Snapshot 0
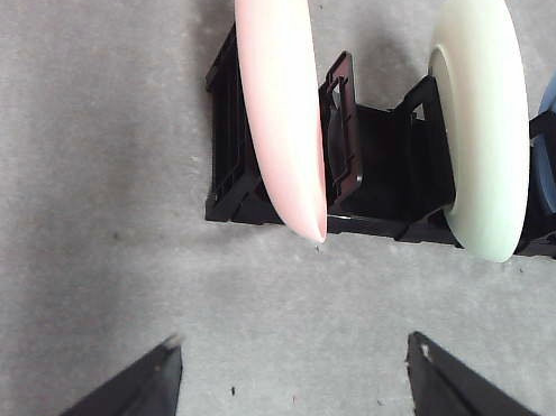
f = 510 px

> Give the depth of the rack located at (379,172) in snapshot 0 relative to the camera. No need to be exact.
43 cm
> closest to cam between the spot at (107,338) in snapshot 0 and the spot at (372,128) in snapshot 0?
The spot at (107,338) in snapshot 0
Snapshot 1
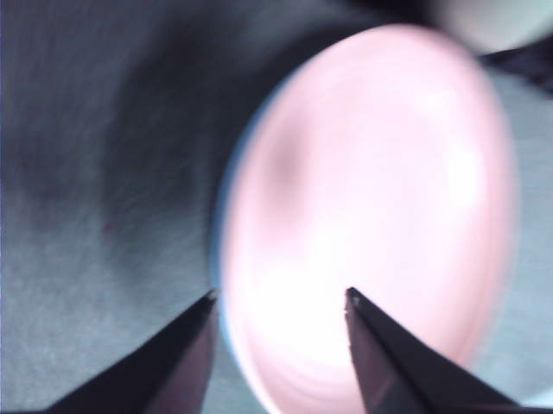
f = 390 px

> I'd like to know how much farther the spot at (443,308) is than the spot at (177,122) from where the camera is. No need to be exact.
9 cm
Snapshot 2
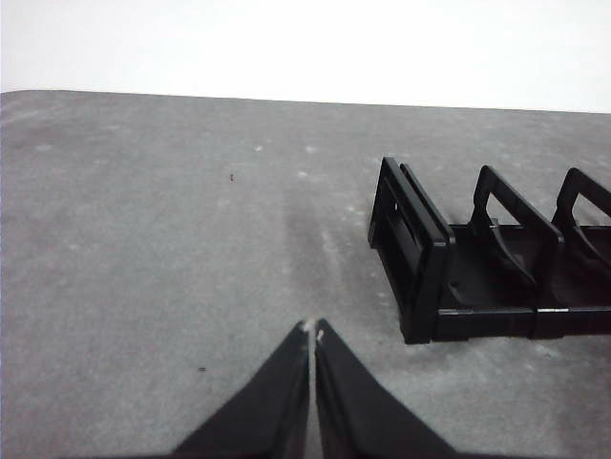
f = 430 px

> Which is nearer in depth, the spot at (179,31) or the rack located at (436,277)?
The rack located at (436,277)
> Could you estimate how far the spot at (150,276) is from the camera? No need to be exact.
32 cm
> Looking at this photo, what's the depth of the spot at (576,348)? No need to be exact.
29 cm
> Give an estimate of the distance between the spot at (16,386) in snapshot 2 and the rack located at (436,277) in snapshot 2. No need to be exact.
24 cm
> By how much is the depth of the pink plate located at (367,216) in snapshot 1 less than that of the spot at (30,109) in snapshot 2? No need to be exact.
37 cm
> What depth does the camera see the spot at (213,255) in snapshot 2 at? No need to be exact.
35 cm
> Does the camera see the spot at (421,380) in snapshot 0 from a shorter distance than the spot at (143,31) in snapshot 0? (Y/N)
Y
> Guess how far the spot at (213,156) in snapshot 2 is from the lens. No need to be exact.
51 cm
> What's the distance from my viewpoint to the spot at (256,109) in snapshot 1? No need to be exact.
19 cm
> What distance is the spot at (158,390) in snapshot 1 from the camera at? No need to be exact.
8 cm
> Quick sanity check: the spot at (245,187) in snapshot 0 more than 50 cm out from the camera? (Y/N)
N
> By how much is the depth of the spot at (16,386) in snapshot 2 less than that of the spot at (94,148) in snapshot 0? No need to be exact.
11 cm
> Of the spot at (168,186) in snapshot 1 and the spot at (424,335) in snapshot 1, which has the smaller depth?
The spot at (168,186) in snapshot 1
